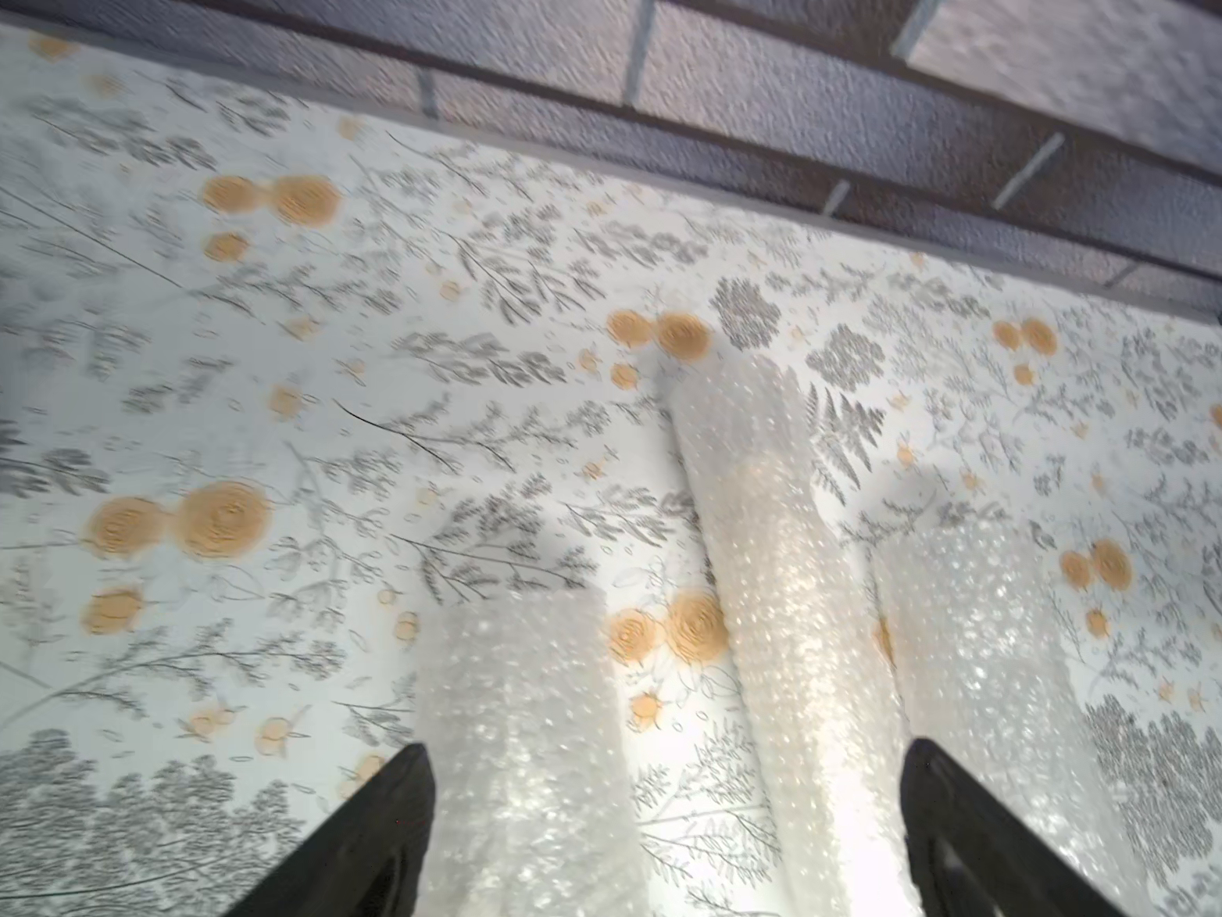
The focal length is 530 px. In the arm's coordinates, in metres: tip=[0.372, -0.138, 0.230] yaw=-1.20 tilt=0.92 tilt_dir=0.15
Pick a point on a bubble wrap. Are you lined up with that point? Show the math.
Bubble wrap: at (827, 728)
Spot straight below the gripper: (565, 740)
Error right in the picture ≈ 0.127 m
Error up in the picture ≈ 0.003 m
Picture right, in the arm's axes = (cos(yaw), sin(yaw)) = (cos(-1.20), sin(-1.20)) = (0.362, -0.932)
Picture up, in the arm's axes = (-sin(yaw), cos(yaw)) = (0.932, 0.362)
Move = error right × picture right + error up × picture up = 0.127 × (0.362, -0.932) + 0.003 × (0.932, 0.362) = (0.049, -0.117) m
Goal = tip + move = (0.372, -0.138) + (0.049, -0.117) = (0.421, -0.255) m
Distance to move = √(0.049² + (-0.117)²) = 0.127 m
Lined up (within 0.02 m)? 0.127 ≥ 0.02, so no
